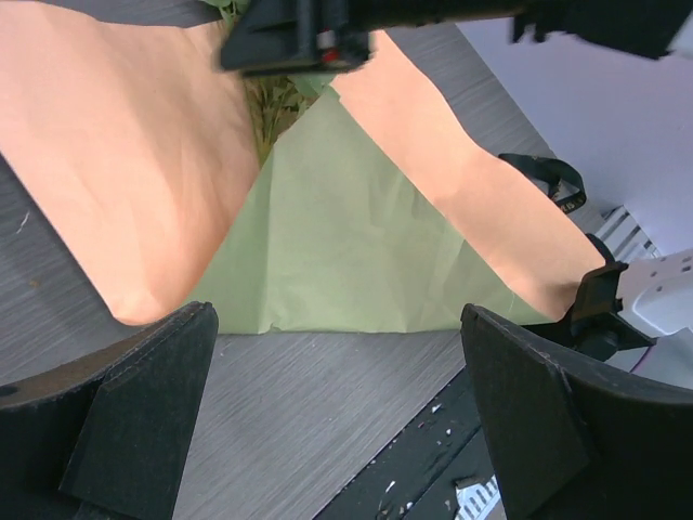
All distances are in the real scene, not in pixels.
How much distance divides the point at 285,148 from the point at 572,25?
0.822ft

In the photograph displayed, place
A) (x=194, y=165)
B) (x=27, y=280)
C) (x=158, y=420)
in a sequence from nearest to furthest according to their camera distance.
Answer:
(x=158, y=420), (x=27, y=280), (x=194, y=165)

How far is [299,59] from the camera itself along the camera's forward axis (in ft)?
0.871

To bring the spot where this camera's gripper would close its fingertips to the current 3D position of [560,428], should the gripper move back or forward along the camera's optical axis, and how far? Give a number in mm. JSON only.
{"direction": "back", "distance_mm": 65}

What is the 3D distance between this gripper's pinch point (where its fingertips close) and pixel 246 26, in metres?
0.223

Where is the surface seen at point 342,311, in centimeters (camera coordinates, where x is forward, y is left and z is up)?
(44.5, 0.5, -5.1)

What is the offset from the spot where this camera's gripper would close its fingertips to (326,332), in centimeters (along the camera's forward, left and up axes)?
(30.1, 1.9, -5.5)

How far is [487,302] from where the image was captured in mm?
440

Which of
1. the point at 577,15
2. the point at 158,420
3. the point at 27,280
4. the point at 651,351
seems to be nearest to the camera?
the point at 158,420

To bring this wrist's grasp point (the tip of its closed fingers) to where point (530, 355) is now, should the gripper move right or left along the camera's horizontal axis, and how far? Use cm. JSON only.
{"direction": "right", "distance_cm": 4.5}

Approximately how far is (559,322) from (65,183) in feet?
1.779

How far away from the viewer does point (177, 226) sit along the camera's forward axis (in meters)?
0.428

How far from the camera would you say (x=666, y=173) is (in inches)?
24.72

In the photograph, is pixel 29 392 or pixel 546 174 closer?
pixel 29 392

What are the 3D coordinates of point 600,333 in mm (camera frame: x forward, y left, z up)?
(433, -260, -73)

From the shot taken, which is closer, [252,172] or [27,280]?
[27,280]

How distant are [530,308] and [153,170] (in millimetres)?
422

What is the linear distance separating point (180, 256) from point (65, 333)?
118 millimetres

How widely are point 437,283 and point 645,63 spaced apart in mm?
439

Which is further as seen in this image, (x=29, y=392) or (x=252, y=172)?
(x=252, y=172)

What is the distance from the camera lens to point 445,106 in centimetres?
62.6

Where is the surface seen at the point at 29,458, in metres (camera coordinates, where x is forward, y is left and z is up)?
(0.062, 0.047, -0.029)

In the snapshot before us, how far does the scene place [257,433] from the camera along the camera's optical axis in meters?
0.395

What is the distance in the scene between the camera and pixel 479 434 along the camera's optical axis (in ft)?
1.545

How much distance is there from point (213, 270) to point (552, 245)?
455mm

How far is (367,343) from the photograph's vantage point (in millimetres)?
464

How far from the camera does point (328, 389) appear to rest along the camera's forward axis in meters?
0.432
